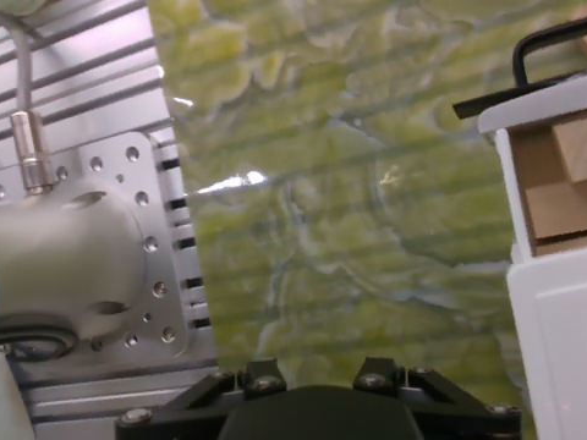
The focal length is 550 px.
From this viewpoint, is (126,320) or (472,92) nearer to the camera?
(472,92)

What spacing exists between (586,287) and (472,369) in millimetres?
236

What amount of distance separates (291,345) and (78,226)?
0.22m

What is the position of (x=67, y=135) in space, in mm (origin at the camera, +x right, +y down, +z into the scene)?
(-236, -89, 599)

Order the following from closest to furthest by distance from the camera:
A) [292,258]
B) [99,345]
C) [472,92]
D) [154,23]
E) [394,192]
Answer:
[472,92]
[394,192]
[292,258]
[154,23]
[99,345]

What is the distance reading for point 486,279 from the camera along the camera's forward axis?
1.458 feet

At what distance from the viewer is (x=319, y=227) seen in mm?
498

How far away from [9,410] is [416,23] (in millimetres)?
596

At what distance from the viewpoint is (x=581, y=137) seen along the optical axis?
24.7 centimetres

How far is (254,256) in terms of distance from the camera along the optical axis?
525mm

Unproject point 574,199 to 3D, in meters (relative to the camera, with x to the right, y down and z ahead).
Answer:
(0.144, -0.010, 0.276)

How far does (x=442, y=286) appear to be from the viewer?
45.9cm

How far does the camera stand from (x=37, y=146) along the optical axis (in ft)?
1.83

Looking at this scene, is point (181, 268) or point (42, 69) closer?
point (181, 268)

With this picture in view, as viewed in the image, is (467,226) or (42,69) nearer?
(467,226)

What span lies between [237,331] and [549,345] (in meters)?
0.34

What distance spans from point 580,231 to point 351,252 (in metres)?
0.23

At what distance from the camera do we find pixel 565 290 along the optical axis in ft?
0.79

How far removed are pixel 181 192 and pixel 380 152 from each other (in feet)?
0.67

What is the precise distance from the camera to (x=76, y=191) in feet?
1.82

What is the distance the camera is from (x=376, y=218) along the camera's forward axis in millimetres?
477

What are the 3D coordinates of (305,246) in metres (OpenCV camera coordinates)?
(0.011, 0.024, 0.505)

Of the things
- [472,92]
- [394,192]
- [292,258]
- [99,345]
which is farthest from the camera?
[99,345]
